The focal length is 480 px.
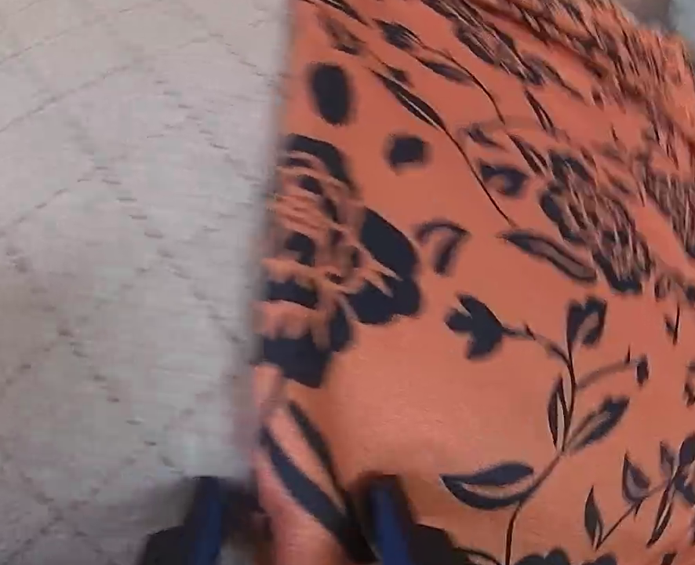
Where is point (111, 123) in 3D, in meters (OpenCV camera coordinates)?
(-0.076, -0.056, 0.141)

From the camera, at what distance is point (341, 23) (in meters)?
0.194

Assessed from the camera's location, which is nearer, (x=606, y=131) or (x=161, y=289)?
(x=161, y=289)

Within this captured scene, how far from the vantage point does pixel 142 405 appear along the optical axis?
11.7 cm

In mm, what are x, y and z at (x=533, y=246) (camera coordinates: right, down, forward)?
(72, -16, 178)

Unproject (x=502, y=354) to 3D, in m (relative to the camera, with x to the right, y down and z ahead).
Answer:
(0.051, 0.022, 0.151)

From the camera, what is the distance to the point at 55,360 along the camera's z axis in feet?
0.364

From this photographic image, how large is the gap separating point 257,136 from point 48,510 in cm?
13.5

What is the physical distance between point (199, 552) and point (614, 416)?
162mm

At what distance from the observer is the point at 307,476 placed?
110 mm

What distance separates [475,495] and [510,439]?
22 millimetres

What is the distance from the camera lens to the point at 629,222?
0.222 metres

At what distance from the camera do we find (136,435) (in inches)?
4.48

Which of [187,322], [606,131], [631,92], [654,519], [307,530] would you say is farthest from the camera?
[631,92]

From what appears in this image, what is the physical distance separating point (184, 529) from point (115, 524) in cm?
3.6

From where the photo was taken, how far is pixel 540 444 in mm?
148

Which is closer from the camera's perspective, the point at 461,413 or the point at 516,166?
the point at 461,413

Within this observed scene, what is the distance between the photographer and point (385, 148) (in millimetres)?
165

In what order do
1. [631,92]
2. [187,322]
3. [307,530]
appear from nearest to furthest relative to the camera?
1. [307,530]
2. [187,322]
3. [631,92]

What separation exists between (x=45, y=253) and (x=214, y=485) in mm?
81

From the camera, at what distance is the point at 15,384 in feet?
0.343

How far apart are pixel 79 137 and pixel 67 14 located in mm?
72

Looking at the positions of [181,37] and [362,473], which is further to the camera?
[181,37]
